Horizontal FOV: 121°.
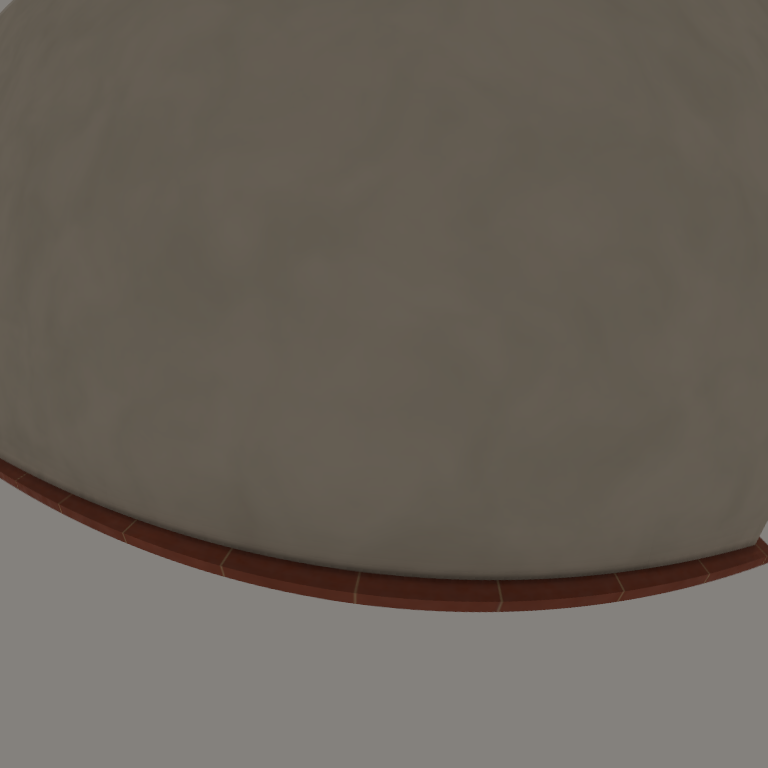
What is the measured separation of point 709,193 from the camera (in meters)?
0.576

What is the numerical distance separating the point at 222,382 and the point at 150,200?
538 mm

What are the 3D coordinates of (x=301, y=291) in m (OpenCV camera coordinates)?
(-0.182, -0.205, 0.770)

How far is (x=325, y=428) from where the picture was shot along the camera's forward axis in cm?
85.7

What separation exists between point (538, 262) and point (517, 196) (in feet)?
0.493

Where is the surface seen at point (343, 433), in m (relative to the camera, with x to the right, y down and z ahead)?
(-0.097, 0.118, 0.856)

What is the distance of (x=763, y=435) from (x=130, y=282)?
6.654ft

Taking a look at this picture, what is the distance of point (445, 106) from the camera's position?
0.619 metres

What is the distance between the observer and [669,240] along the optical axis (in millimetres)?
637

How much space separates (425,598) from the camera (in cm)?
88.8

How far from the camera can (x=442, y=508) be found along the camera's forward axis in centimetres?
89.0

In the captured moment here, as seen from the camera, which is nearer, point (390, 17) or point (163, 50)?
point (390, 17)

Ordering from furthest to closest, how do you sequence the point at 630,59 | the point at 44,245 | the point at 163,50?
the point at 44,245, the point at 163,50, the point at 630,59

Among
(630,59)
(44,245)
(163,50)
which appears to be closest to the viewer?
(630,59)

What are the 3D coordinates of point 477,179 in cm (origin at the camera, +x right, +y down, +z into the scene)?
(19.7, -43.1, 66.4)

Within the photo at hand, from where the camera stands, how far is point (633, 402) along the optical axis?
760 millimetres

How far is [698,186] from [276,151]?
3.458ft

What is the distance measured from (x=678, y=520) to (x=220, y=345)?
1457 millimetres

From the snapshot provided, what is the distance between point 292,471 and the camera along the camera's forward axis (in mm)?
903

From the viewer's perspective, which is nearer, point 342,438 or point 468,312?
point 468,312

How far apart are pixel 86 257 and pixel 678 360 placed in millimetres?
1692

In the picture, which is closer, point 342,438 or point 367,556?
point 342,438

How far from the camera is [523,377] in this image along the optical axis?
0.774m
